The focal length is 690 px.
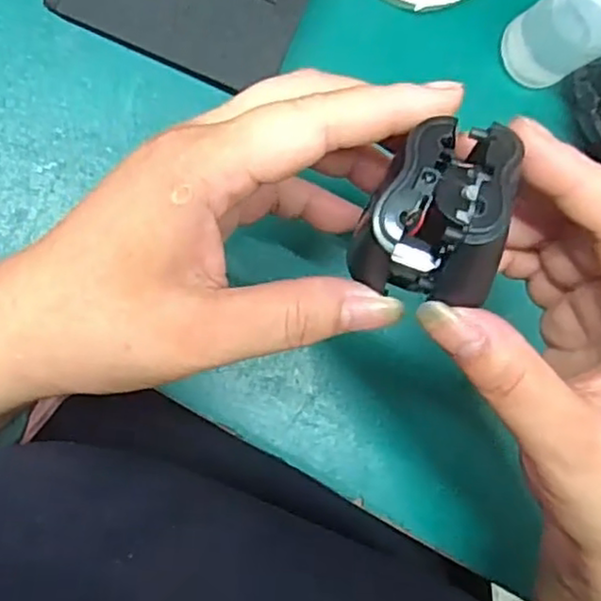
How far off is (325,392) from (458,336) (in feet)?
0.471

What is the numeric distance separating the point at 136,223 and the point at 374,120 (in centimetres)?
7.4

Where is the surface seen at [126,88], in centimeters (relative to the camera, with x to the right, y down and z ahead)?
(-8.1, -9.9, 31.7)

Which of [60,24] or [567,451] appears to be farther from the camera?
[60,24]

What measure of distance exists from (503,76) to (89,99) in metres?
0.205

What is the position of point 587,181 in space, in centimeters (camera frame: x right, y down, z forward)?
(8.2, -3.4, 20.2)

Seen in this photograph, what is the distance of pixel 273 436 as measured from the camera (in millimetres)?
329

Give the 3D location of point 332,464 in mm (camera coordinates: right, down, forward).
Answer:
(15, 79, 335)

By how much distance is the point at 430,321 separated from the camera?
19.9 centimetres

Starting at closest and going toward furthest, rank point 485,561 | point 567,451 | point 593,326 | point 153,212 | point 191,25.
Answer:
point 153,212 < point 567,451 < point 593,326 < point 191,25 < point 485,561

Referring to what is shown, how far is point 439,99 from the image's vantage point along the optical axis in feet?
0.663

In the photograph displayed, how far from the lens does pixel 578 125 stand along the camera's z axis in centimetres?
34.8

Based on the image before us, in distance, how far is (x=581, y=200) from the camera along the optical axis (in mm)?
204

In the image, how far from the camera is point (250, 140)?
0.617ft

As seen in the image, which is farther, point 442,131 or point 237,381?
point 237,381

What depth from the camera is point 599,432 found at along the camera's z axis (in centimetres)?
20.3

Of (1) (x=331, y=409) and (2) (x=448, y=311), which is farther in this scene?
(1) (x=331, y=409)

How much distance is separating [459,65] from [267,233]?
130 millimetres

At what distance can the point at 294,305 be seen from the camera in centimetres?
19.7

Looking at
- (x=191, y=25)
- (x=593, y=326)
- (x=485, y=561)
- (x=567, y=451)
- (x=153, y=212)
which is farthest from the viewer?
(x=485, y=561)

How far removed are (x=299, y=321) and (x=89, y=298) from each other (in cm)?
5.9

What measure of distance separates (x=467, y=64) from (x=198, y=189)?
8.62 inches

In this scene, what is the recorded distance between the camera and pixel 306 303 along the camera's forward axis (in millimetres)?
198
